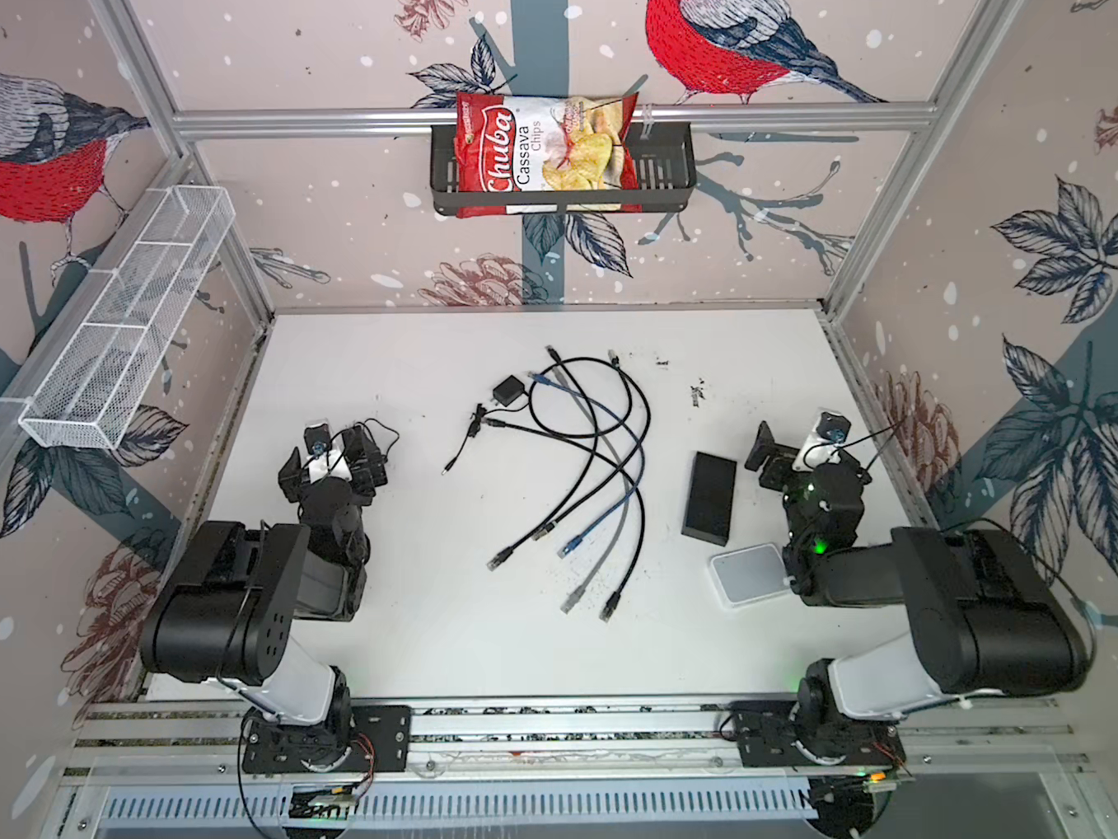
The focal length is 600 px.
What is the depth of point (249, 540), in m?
0.54
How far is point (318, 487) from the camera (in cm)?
72.1
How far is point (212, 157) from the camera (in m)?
1.02
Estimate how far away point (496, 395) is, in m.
1.09
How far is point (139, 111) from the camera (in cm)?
91.6
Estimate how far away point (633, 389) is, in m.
1.10
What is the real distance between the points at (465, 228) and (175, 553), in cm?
74.8
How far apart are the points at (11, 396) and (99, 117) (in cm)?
41.8
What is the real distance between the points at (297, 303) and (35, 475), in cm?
63.7
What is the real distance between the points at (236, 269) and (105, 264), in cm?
38.4
